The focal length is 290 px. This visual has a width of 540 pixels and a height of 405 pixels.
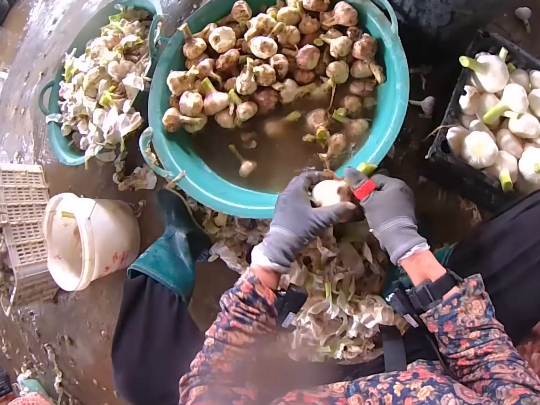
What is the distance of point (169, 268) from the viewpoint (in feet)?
1.802

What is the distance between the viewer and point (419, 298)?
0.312 m

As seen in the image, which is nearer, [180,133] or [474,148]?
[474,148]

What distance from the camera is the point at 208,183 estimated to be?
0.584 meters

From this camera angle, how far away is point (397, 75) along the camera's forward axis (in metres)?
0.462

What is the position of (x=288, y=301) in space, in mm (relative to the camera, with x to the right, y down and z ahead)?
(23, 136, 383)

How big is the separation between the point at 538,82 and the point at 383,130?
342mm

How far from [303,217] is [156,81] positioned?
0.484m

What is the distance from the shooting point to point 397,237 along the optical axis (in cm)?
32.1

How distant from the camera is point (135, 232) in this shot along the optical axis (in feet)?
2.579

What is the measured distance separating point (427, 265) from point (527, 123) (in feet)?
1.075

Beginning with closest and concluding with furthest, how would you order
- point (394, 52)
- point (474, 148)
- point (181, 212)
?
1. point (474, 148)
2. point (394, 52)
3. point (181, 212)

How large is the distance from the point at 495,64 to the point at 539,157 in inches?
6.96

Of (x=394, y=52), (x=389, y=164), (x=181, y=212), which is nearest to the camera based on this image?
(x=394, y=52)

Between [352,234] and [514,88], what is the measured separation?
44.5 centimetres

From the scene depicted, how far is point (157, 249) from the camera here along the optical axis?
22.74 inches

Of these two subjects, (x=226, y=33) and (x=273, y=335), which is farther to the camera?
(x=273, y=335)

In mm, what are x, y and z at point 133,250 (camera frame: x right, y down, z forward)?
(-410, 133, 785)

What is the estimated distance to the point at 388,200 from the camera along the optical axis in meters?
0.335

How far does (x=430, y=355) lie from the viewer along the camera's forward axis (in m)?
0.314

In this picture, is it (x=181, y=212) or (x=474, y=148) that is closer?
(x=474, y=148)

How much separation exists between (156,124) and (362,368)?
616 millimetres

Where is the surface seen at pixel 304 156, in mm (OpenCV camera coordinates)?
(68, -91, 566)
